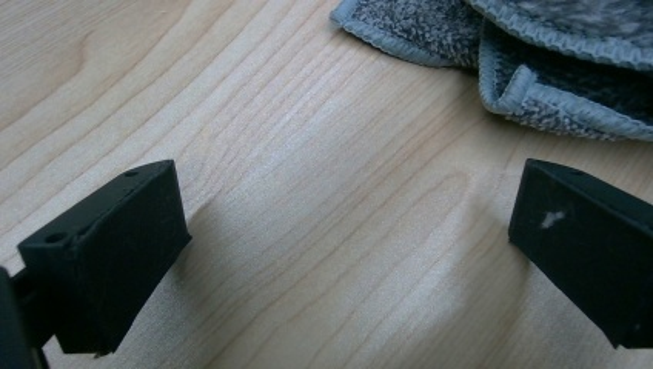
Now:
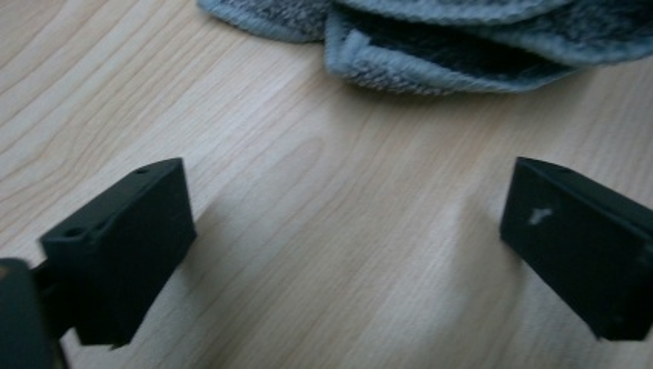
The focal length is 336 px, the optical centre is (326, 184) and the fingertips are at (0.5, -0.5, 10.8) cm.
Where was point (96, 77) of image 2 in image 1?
[223, 88]
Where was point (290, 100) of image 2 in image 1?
[429, 128]
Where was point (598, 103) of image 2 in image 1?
out of view
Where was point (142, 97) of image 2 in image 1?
[273, 112]
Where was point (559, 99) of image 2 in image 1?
out of view
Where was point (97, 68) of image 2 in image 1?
[223, 79]
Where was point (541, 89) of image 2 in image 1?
out of view
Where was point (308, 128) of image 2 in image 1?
[451, 160]
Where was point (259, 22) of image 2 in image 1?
[396, 42]
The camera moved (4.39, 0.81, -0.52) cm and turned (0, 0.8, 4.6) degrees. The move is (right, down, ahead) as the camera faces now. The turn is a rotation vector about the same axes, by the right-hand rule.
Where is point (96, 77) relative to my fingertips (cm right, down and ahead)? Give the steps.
In image 1: (223, 88)
Lens distortion: small
With the camera's turn undone = (223, 88) rotated by (0, -0.8, -4.6) degrees = (210, 96)
Disparity in x = 210 - 96 = 114 px
Pixels from centre = 210 - 326 = -116 px
Depth = (focal length · move right - pixels from centre · move ahead) / disparity = (336 · 4.39 - (-116) · (-0.52)) / 114 = (1475.04 - 60.32) / 114 = 1414.72 / 114 = 12.4 cm
Right of the camera = (x - centre x) · depth / focal length = (96 - 326) · 12.4 / 336 = -8.5 cm
Down from the camera = (y - centre y) · depth / focal length = (77 - 184) · 12.4 / 336 = -3.9 cm
Offset = (right, down, depth) - fingertips = (-8.5, -3.9, 12.4) - (0.5, -0.5, 10.8) = (-9.0, -3.4, 1.6) cm
Between the fingers? no
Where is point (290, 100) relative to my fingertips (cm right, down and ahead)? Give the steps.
In image 1: (429, 128)
Lens distortion: small
With the camera's turn undone = (429, 128) rotated by (0, -0.8, -4.6) degrees = (419, 120)
Disparity in x = 419 - 290 = 129 px
Pixels from centre = 419 - 326 = 93 px
Depth = (focal length · move right - pixels from centre · move ahead) / disparity = (336 · 4.39 - 93 · (-0.52)) / 129 = (1475.04 - (-48.36)) / 129 = 1523.4 / 129 = 11.8 cm
Right of the camera = (x - centre x) · depth / focal length = (290 - 326) · 11.8 / 336 = -1.3 cm
Down from the camera = (y - centre y) · depth / focal length = (100 - 184) · 11.8 / 336 = -3.0 cm
Offset = (right, down, depth) - fingertips = (-1.3, -3.0, 11.8) - (0.5, -0.5, 10.8) = (-1.8, -2.5, 1.0) cm
Between the fingers? no
